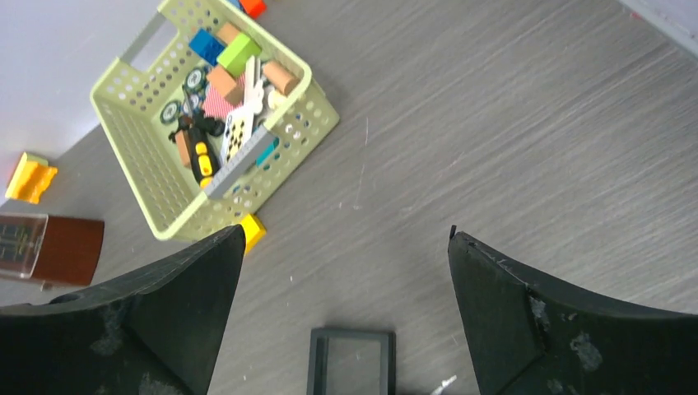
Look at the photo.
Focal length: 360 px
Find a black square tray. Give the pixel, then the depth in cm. column 351, row 362, 29.4 cm
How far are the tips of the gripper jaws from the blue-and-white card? I don't see any blue-and-white card in this image.
